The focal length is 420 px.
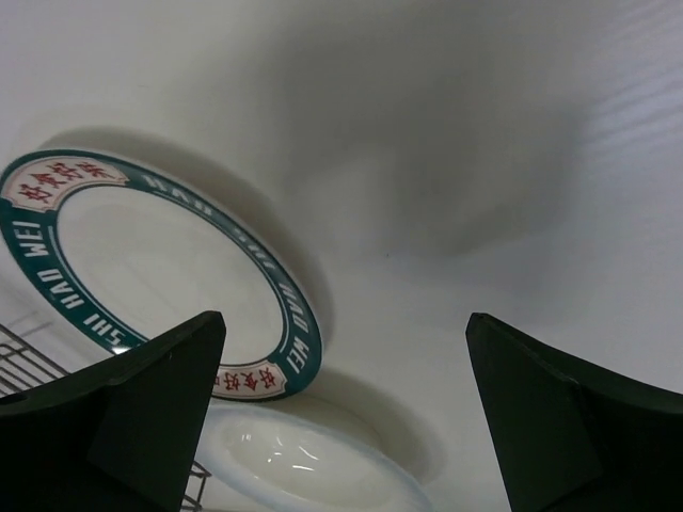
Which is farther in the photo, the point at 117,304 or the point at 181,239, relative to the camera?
the point at 117,304

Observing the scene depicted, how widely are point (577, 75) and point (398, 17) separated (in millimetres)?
51

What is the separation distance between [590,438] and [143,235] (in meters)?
0.202

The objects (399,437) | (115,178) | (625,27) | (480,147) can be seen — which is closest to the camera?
(625,27)

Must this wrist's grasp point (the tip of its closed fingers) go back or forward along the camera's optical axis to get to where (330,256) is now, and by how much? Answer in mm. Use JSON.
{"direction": "forward", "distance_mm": 35}

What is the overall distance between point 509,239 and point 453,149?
0.041 m

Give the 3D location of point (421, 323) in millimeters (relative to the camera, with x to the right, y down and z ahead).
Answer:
(34, 29, 197)

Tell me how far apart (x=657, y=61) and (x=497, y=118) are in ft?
0.132

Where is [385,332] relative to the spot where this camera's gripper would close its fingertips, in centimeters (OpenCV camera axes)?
(2.1, 1.4, 5.9)

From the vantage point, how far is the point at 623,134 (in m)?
0.120

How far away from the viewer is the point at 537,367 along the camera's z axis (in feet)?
0.308

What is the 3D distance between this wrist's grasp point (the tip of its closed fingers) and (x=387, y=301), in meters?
0.048

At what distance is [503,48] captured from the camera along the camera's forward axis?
4.46 inches

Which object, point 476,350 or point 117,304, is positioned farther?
point 117,304

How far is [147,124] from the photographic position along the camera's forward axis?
0.162 meters

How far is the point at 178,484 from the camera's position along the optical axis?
0.363ft

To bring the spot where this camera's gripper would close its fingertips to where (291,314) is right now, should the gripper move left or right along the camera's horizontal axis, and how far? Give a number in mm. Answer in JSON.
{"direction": "left", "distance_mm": 25}

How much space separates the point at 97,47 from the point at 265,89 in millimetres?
63

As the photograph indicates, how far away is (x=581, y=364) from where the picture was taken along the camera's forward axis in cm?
9.5

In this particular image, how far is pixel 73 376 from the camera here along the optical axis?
0.293 feet

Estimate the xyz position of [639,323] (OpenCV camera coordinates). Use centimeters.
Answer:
(11.4, 2.5, 16.3)

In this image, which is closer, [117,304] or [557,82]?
[557,82]

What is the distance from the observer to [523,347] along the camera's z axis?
10.6 centimetres

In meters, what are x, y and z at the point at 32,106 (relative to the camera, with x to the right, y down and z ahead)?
(-0.130, -0.064, 0.171)

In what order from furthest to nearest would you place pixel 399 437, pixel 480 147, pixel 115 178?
pixel 399 437 > pixel 115 178 > pixel 480 147

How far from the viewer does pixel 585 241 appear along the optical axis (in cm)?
14.6
